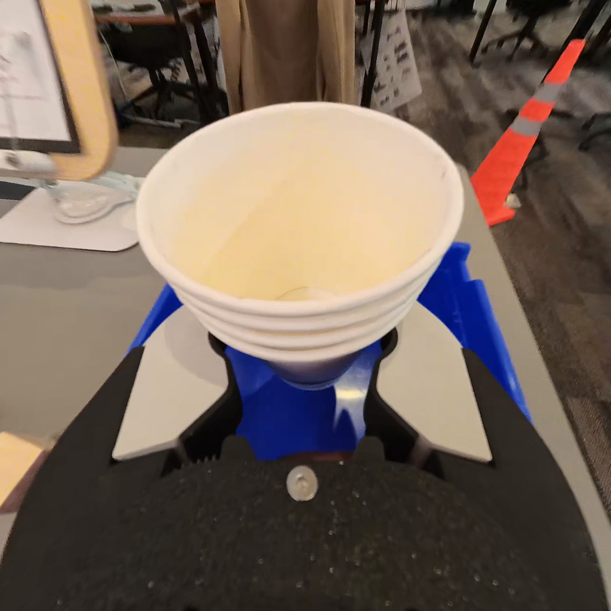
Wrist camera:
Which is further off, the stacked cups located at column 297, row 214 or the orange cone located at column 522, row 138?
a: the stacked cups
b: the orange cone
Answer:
b
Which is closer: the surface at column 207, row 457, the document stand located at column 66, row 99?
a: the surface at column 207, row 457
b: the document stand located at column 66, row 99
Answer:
a
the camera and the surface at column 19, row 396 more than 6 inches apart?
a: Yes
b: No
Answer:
a
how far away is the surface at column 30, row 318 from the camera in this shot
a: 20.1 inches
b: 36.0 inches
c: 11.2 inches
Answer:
c
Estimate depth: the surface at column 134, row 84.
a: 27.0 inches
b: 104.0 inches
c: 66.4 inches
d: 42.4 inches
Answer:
b
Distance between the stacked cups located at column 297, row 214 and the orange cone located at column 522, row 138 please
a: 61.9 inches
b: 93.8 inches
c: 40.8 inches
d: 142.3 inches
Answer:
a
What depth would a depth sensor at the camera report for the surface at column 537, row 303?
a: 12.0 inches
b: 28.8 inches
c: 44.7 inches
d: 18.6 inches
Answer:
c
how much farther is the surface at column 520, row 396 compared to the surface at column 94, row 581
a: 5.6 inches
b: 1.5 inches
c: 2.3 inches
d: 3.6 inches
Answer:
d
